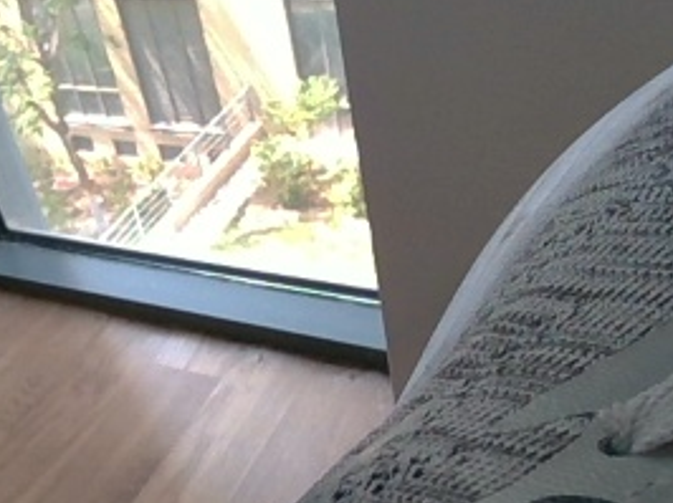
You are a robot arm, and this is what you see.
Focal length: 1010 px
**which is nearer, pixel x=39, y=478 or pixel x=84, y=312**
Pretty sure it's pixel x=39, y=478.

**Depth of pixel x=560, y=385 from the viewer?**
It's about 4.1 inches away.

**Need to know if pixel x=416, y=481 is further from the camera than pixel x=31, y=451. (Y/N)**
N.

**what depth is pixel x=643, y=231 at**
It's roughly 4.9 inches from the lens.

